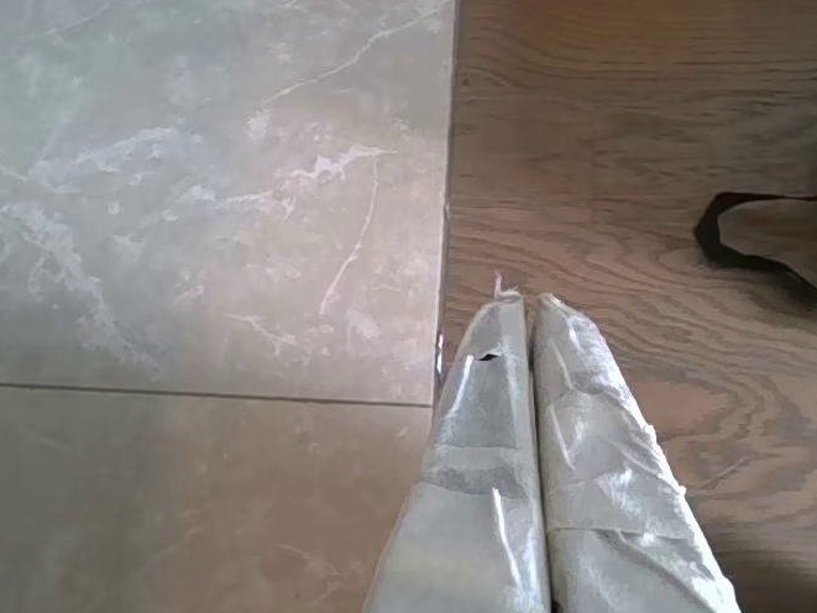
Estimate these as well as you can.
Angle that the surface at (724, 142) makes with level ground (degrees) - 0 deg
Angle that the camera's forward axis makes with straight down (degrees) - 16 deg
